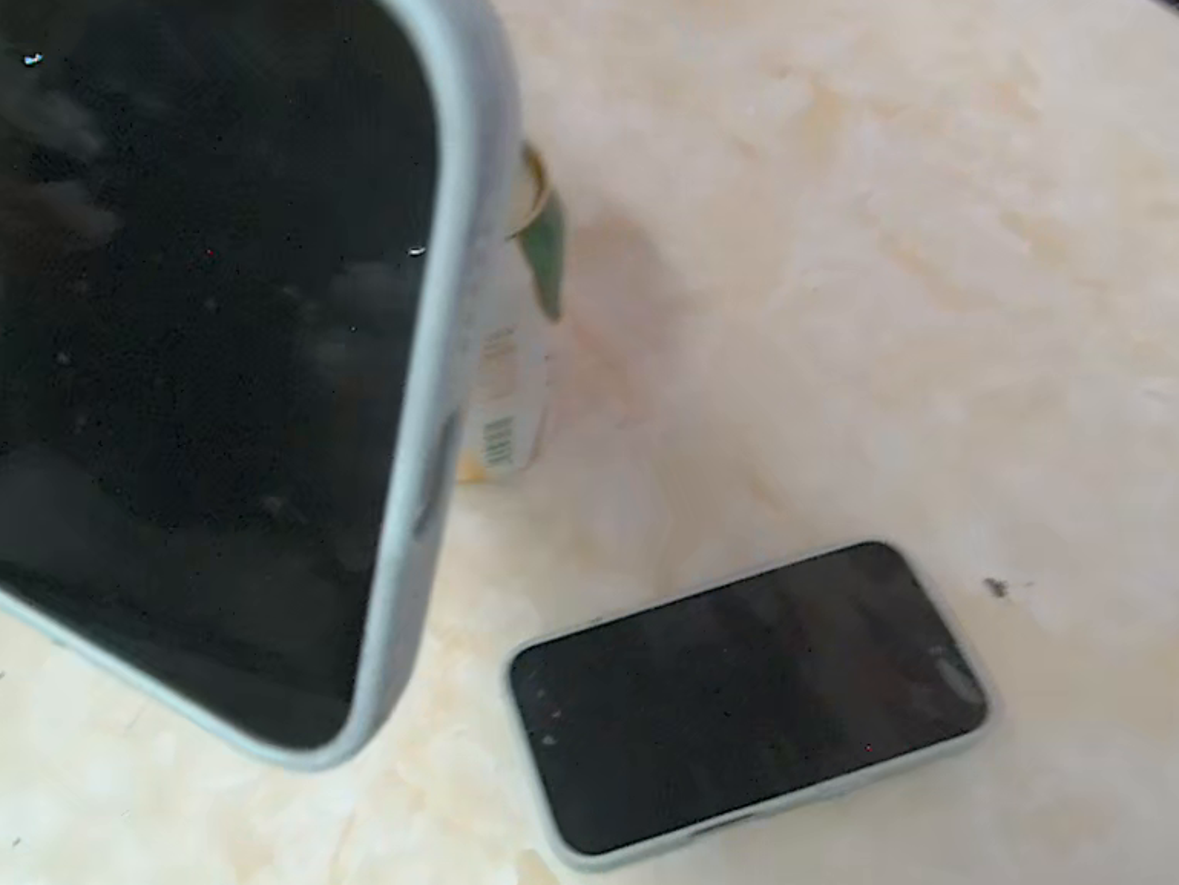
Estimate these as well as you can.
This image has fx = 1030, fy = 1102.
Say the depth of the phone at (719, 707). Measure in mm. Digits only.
336
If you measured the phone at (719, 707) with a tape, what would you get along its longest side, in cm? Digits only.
15
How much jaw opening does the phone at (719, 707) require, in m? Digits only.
0.07
